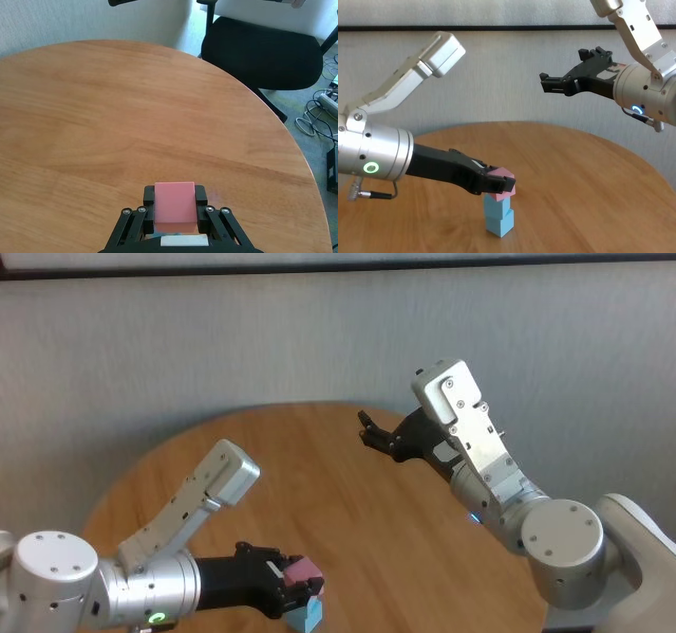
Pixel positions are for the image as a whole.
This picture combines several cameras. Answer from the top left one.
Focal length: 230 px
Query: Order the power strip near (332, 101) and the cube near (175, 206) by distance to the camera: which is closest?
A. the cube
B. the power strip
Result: A
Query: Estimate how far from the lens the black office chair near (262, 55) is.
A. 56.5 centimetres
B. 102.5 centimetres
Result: B
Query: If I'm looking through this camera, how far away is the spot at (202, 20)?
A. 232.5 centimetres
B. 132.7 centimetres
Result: B
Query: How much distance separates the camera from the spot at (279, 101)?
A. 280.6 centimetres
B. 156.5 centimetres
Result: B
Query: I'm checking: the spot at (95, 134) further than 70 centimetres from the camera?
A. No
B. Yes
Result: A
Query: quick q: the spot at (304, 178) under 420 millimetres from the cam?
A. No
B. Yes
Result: B
